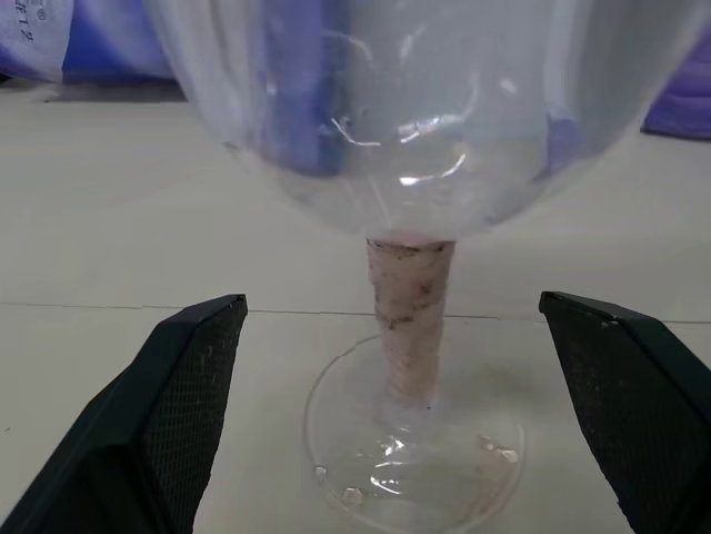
Estimate the camera's range to the point at (386, 467). (Unit: inches) Reply in plain English.

Roughly 5.2 inches.

please estimate depth for the point at (408, 396)
(Unit: inches) Reply in plain English.

It's about 5.1 inches away.

Please report the distance between the lens and the point at (318, 477). (Unit: inches) Reply in plain English.

Looks like 5.1 inches.

For this image, determine the depth of the point at (697, 136). (Unit: inches) Reply in plain English.

It's 10.4 inches away.

The point at (70, 90) is less than 22 inches from camera, true? Write 1 for yes and 0 for no.

1

How distant is the point at (697, 136) from the point at (468, 437), in inches? Reply in plain English.

About 10.0 inches apart.

Depth estimate for the point at (468, 437), please. (Unit: inches) Reply in plain English.

5.4 inches or so.

Can you tell how far the point at (126, 373) is from the camera, in inches? Reply in plain English.

I'd estimate 2.6 inches.

